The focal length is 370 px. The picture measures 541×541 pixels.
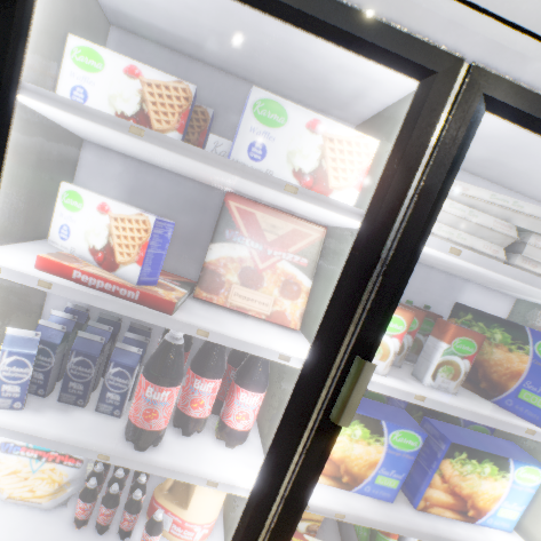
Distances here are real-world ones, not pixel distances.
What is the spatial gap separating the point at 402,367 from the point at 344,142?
824 mm

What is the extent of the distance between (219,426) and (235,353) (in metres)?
0.27

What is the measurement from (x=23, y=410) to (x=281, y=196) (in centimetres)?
100

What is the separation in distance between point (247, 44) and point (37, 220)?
893mm

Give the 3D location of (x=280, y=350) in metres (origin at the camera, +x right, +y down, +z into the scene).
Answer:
(0.03, 0.23, 1.02)

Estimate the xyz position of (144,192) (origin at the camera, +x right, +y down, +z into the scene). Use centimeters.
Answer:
(-52, -31, 149)

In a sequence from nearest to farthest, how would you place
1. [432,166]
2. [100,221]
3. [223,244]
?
[432,166]
[100,221]
[223,244]

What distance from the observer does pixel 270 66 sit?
51.3 inches

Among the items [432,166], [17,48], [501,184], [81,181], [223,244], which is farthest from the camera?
[501,184]

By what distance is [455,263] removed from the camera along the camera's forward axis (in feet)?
3.96

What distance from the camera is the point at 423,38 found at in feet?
2.99

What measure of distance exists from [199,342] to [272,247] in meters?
0.60

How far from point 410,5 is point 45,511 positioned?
6.00ft

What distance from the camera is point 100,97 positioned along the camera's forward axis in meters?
1.08

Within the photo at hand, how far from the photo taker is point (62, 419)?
104 cm

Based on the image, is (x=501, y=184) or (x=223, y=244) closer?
(x=223, y=244)

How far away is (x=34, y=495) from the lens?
45.3 inches

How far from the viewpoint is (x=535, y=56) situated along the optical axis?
0.94 m

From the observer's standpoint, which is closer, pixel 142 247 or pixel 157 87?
pixel 142 247

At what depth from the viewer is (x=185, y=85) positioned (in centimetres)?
111

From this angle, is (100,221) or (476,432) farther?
(476,432)

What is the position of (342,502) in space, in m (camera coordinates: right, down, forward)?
(0.24, 0.77, 1.17)

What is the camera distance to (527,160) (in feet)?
4.51
